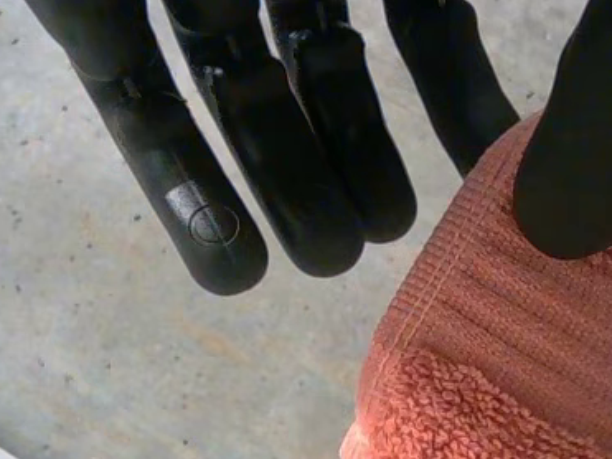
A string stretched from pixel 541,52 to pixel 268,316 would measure 43.5 cm.
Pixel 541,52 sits 73.5 cm from the camera.
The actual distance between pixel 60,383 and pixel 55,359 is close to 2.9 cm.
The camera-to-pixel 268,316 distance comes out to 73.0 cm.
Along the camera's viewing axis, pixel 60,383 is 75.9 cm out.
